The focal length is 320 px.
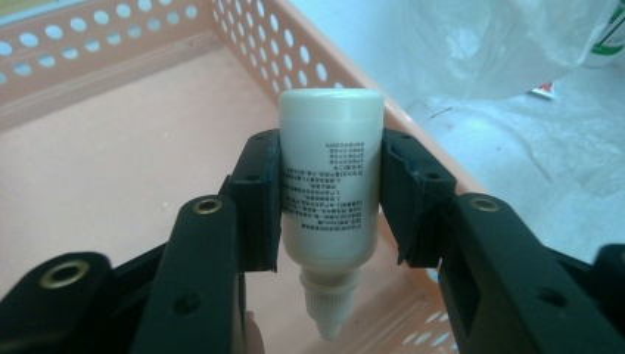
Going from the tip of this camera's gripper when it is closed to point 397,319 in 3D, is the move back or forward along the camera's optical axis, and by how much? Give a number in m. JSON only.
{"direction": "forward", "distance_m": 0.060}

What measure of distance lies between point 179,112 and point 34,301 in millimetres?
193

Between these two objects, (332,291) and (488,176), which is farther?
(488,176)

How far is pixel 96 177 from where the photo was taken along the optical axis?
0.20 m

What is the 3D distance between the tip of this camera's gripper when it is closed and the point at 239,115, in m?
0.14

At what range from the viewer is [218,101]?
0.23 m

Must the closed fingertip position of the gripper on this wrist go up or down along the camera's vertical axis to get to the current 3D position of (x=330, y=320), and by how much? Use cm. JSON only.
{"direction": "down", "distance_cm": 5.0}

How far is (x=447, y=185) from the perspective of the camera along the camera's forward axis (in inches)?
2.99

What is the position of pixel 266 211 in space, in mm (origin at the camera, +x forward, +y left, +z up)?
(78, 11, -8)

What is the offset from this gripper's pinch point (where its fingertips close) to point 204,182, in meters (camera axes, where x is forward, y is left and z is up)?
(0.094, 0.073, -0.008)

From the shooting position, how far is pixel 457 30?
0.28 meters

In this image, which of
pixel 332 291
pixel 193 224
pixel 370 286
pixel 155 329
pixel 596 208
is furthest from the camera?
pixel 596 208

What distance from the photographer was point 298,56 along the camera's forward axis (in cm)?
17.0

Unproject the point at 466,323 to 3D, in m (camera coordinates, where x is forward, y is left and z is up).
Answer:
(0.067, -0.033, -0.031)

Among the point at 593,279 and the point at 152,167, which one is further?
the point at 152,167

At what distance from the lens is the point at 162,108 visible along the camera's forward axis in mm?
228

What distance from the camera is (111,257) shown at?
0.18 metres

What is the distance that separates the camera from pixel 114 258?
17.7 cm

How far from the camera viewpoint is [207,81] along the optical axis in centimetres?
24.2

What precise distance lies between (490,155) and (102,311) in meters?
0.23

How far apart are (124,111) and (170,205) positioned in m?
0.09

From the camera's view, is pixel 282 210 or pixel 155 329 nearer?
pixel 155 329

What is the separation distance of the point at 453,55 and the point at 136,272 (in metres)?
0.28

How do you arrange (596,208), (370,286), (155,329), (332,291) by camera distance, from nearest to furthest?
(155,329)
(332,291)
(370,286)
(596,208)

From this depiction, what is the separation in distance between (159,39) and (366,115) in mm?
226

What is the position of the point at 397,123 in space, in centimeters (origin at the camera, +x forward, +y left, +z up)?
(12.4, -3.3, 2.1)

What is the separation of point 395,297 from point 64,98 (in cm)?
26.1
